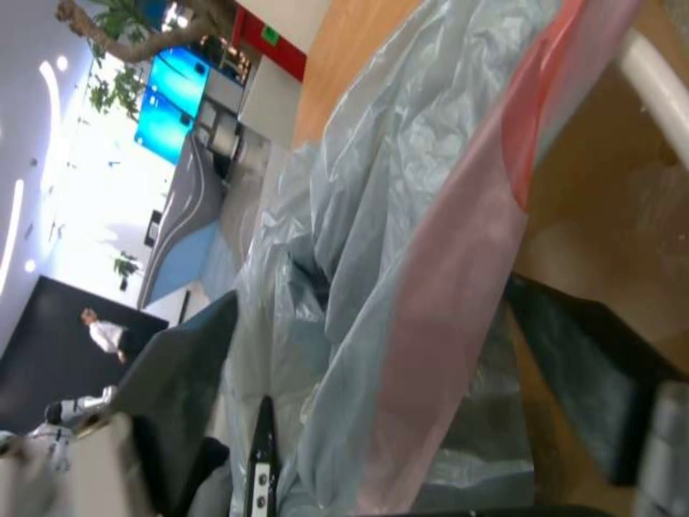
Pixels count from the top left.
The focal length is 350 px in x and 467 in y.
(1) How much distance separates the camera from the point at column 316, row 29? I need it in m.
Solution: about 0.671 metres
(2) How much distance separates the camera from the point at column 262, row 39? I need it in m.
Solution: about 0.869 metres
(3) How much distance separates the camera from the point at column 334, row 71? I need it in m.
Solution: about 0.475 metres
